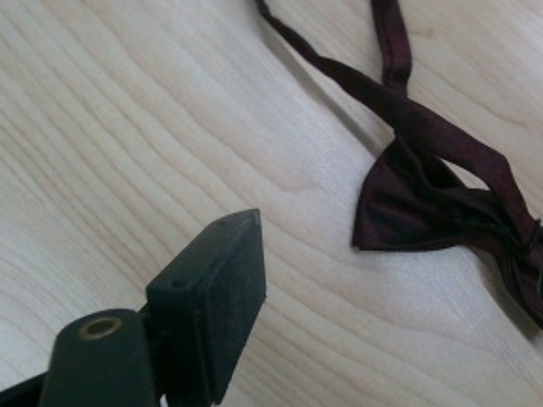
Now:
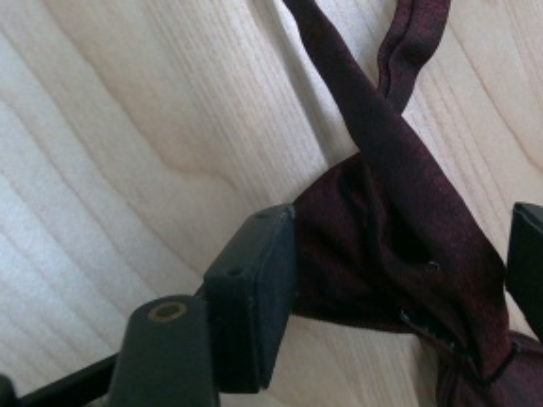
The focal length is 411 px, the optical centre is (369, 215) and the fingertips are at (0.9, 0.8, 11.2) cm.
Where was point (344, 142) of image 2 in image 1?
[380, 140]
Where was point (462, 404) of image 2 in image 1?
[524, 287]
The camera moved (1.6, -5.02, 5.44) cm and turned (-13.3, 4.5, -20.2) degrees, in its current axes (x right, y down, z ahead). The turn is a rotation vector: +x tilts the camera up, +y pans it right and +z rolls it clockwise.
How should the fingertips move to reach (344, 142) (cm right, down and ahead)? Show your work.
Same point in image 1: (380, 140)
Lens distortion: small
Without the rotation = (380, 140) rotated by (13.3, -4.5, 20.2) degrees = (392, 41)
Disparity in y = 41 - 142 = -101 px
Pixels from centre = 41 - 215 = -174 px
Depth = (focal length × move down - pixels from centre × move ahead) / disparity = (411 × (-5.02) - (-174) × 5.44) / (-101) = (-2063.22 - (-946.56)) / (-101) = -1116.66 / (-101) = 11.1 cm
Right of the camera = (x - centre x) × depth / focal length = (344 - 369) × 11.1 / 411 = -0.7 cm
Down from the camera = (y - centre y) × depth / focal length = (142 - 215) × 11.1 / 411 = -2.0 cm
Offset = (right, down, depth) - fingertips = (-0.7, -2.0, 11.1) - (0.9, 0.8, 11.2) = (-1.6, -2.8, -0.1) cm
Would the fingertips close on that exact spot? no
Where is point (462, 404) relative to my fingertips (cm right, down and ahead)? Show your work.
Same point in image 1: (524, 287)
Lens distortion: small
Without the rotation = (524, 287) rotated by (13.3, -4.5, 20.2) degrees = (469, 233)
Disparity in y = 233 - 404 = -171 px
Pixels from centre = 233 - 215 = 18 px
Depth = (focal length × move down - pixels from centre × move ahead) / disparity = (411 × (-5.02) - 18 × 5.44) / (-171) = (-2063.22 - 97.92) / (-171) = -2161.14 / (-171) = 12.6 cm
Right of the camera = (x - centre x) × depth / focal length = (462 - 369) × 12.6 / 411 = 2.9 cm
Down from the camera = (y - centre y) × depth / focal length = (404 - 215) × 12.6 / 411 = 5.8 cm
Offset = (right, down, depth) - fingertips = (2.9, 5.8, 12.6) - (0.9, 0.8, 11.2) = (2.0, 5.0, 1.4) cm
Would the fingertips close on that exact spot? no
